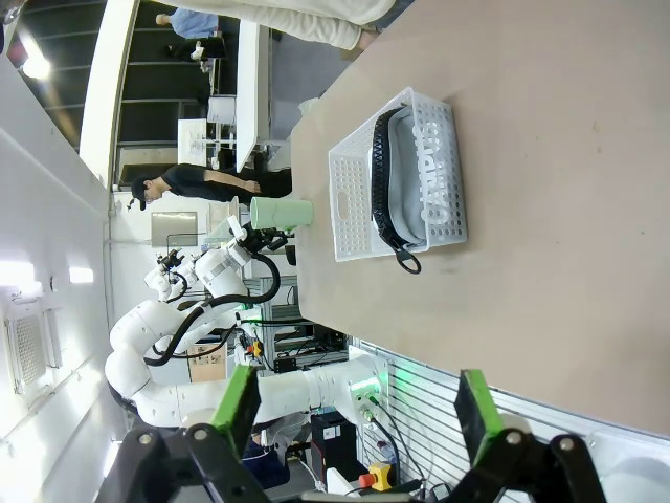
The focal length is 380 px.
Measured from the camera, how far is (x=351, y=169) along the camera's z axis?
74.7cm

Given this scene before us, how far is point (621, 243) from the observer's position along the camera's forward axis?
28.9 centimetres

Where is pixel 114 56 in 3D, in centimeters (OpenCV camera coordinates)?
(-256.7, -247.7, 358.8)

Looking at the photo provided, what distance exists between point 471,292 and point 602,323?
0.778 feet

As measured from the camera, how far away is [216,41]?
346.8cm

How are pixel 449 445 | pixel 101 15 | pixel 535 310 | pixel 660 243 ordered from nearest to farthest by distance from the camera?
pixel 660 243
pixel 535 310
pixel 449 445
pixel 101 15

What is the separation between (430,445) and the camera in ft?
2.336

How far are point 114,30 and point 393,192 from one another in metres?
4.908

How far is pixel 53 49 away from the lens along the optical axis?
329.1 cm

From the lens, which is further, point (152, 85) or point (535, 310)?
point (152, 85)

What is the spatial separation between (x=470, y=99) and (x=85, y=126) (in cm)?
462.1

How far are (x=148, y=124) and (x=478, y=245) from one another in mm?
4513

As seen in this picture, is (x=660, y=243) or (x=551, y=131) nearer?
(x=660, y=243)

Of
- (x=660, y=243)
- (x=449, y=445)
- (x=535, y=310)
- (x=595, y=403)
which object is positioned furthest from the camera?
(x=449, y=445)

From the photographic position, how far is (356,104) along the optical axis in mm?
843

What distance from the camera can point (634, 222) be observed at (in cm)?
27.0

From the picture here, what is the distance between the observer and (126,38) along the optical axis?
3608 mm

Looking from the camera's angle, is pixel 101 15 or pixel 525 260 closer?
pixel 525 260

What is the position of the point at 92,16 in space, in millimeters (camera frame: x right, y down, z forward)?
(-2963, -3092, 3383)

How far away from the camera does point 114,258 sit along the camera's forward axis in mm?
4100

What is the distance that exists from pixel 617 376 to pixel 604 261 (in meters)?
0.120

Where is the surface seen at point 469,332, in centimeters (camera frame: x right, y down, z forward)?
(21.7, 10.7, 56.0)

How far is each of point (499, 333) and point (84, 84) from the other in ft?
16.307
